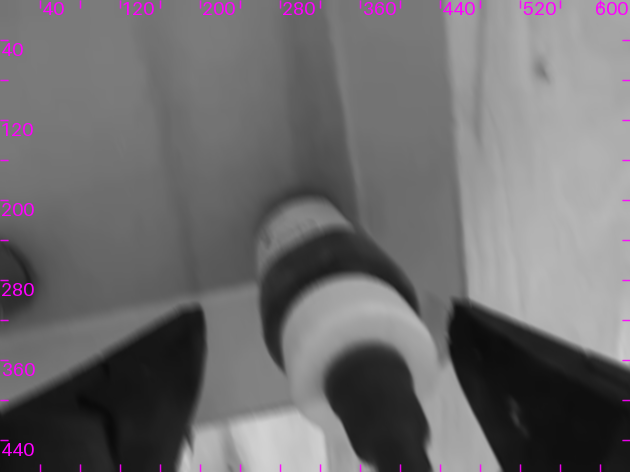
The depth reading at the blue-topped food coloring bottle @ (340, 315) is 78 millimeters.
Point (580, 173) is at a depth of 181 millimeters.
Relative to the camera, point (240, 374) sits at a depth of 186 millimeters.
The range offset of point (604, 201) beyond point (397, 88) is 27 millimeters.
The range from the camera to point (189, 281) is 169 millimeters.
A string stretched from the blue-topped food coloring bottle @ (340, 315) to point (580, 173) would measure 152 millimeters.
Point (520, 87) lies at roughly 166 millimeters from the camera.
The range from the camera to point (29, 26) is 134 millimeters.
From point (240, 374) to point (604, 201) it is 172 millimeters.
